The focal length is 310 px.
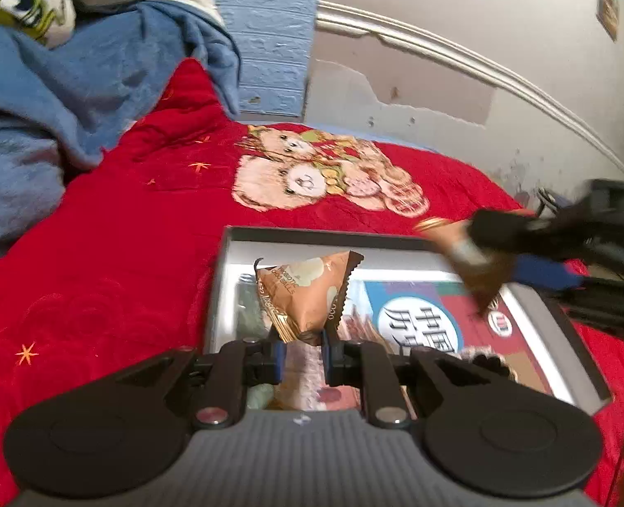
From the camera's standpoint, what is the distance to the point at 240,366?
0.273ft

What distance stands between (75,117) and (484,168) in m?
1.313

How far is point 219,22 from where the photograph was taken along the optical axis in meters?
0.493

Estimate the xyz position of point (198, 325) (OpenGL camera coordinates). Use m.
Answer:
(-0.079, -0.050, -0.200)

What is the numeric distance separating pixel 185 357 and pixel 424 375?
0.072 metres

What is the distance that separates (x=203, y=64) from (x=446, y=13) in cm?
80.6

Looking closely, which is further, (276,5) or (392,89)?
(392,89)

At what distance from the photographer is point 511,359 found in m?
0.215

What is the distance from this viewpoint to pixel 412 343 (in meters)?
0.220

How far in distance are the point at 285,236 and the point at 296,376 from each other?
0.116 metres

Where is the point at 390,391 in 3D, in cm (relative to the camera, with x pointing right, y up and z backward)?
(2.0, -3.5, -7.0)

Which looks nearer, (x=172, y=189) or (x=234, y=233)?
(x=234, y=233)

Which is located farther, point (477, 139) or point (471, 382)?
point (477, 139)

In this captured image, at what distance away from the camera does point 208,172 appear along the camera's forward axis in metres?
0.382

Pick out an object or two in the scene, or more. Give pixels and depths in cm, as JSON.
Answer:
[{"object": "tray", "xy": [220, 288], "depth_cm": 20.0}, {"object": "brown snack packet", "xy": [306, 296], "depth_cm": 13.9}]

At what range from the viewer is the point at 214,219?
0.309 m

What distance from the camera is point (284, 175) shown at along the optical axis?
0.421 m

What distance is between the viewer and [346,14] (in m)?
0.674
